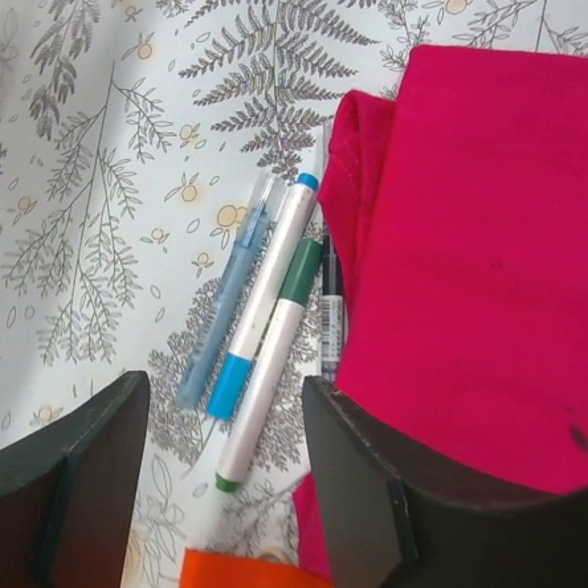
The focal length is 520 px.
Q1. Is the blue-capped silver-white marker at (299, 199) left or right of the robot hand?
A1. right

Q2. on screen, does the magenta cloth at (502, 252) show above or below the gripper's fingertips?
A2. above

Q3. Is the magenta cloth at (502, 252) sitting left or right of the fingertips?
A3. right

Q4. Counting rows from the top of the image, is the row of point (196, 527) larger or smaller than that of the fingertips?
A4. larger

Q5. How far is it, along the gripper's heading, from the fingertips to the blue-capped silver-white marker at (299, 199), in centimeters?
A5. about 12.1 centimeters

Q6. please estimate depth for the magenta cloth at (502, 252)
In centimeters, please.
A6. about 21.4 centimeters

